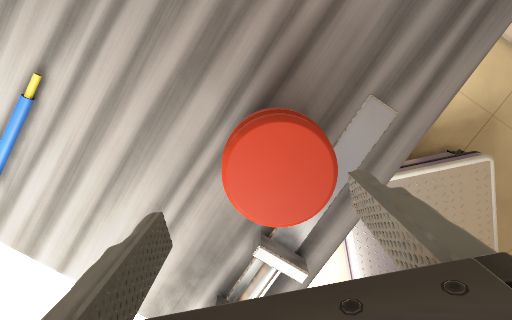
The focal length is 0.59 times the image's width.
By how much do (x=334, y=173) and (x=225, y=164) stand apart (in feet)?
0.320

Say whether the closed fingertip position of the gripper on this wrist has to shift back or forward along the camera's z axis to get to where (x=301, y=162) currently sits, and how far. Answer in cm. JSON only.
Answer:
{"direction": "forward", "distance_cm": 8.7}

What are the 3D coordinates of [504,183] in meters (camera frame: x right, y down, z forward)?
(0.994, 0.094, 1.227)

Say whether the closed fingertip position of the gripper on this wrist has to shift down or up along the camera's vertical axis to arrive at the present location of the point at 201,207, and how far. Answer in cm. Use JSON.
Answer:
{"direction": "down", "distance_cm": 3.2}

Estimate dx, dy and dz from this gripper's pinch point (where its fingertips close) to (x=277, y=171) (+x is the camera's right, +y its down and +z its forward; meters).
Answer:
(0.018, -0.020, 0.089)

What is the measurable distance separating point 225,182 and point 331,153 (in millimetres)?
98

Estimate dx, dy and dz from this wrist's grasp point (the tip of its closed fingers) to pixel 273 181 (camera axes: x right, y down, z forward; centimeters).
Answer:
(1.5, -1.1, 9.1)

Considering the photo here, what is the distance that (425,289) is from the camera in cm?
6.2

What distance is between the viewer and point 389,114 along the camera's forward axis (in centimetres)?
36.7

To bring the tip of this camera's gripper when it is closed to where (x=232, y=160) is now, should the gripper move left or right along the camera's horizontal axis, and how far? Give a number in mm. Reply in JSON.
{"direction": "left", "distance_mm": 22}

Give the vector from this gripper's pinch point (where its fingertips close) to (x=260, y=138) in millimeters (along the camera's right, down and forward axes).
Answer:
(3, -49, 82)

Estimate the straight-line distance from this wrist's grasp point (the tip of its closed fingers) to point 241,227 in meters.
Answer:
0.230

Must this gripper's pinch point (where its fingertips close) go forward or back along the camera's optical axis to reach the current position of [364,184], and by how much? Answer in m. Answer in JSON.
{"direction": "back", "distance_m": 0.030}

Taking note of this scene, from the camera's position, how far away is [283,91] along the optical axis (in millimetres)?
364

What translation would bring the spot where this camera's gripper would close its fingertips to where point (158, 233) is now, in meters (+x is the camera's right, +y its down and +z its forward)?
(-0.055, 0.011, -0.012)

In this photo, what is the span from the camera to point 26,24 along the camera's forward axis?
348mm

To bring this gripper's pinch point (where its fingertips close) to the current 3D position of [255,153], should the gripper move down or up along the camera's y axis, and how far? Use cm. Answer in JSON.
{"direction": "up", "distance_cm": 3.6}

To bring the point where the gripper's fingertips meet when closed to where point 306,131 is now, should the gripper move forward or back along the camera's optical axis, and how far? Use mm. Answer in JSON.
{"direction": "forward", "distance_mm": 81}

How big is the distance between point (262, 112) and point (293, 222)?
10.7 centimetres

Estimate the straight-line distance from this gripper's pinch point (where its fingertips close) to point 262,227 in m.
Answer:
0.229
